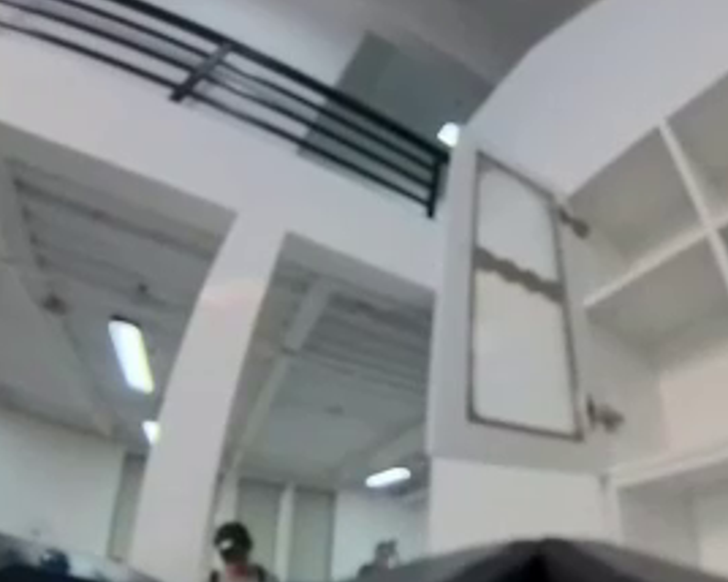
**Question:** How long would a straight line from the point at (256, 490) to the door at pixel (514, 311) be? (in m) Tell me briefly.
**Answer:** About 6.30 metres, straight-line.

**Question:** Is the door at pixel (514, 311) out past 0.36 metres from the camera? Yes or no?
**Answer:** yes

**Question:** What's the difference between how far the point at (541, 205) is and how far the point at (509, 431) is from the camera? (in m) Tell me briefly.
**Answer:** by 0.30 metres

